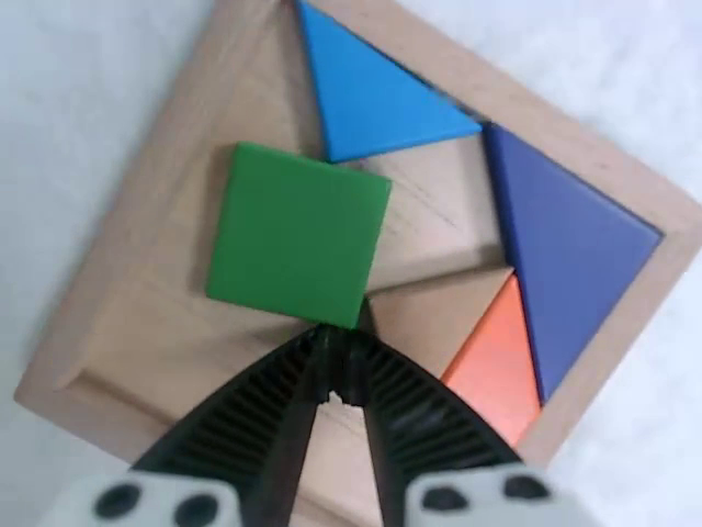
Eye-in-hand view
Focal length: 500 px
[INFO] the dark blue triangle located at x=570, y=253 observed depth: 11.7 cm
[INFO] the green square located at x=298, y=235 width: 3.7 cm
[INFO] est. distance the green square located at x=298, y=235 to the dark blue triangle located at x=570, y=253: 6.4 cm
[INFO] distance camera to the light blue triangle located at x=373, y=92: 11.3 cm
